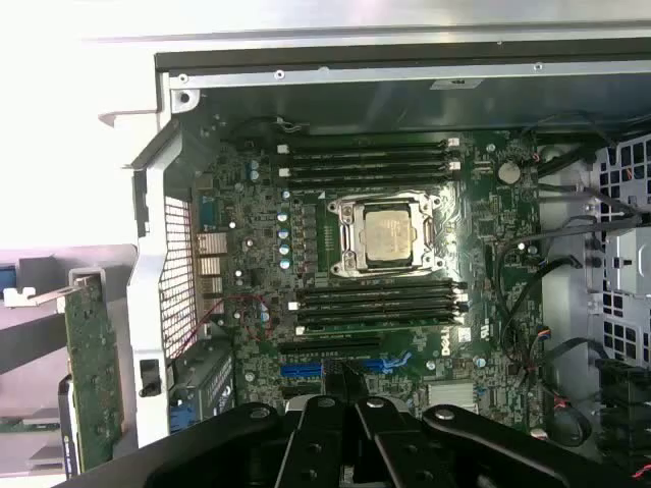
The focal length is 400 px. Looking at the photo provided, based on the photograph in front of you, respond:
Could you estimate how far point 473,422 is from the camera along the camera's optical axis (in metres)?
0.097

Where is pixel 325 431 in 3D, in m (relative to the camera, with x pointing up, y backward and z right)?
(-0.042, -0.090, 0.000)

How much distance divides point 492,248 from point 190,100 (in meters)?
0.283

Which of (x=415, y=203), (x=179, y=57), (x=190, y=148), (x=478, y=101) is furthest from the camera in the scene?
(x=415, y=203)

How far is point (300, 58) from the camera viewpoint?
0.206 metres

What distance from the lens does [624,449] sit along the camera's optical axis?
30.8 centimetres

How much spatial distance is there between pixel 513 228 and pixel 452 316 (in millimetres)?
98

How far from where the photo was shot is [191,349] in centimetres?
30.3

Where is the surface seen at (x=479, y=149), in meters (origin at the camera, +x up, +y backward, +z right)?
(0.086, -0.362, 0.139)

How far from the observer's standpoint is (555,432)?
36.8 cm

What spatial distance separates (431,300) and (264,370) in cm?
16.3

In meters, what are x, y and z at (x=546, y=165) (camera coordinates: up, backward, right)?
(0.074, -0.375, 0.208)

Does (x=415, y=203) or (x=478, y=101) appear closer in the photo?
(x=478, y=101)

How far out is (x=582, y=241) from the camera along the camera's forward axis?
1.252 ft

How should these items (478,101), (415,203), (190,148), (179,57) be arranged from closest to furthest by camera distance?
1. (179,57)
2. (190,148)
3. (478,101)
4. (415,203)

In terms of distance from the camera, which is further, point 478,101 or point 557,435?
point 557,435

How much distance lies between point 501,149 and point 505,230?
7.4 centimetres

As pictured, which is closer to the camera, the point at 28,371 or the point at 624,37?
the point at 624,37

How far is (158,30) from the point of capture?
7.92 inches

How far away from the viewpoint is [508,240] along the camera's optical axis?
1.196 feet

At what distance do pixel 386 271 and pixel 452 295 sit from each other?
0.064 meters

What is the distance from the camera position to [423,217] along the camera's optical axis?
14.09 inches

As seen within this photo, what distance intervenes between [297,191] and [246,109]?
0.350 feet
